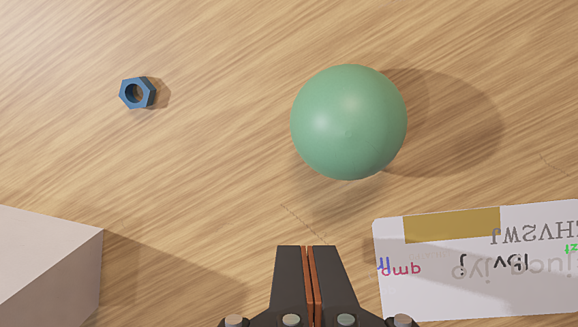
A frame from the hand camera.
lens-to-card near (479, 261) distance (mm): 179
tool tip to the nut near (129, 95) along axis (mm): 34
up/down move to align with the nut near (129, 95) (tool frame) (mm): 62 up
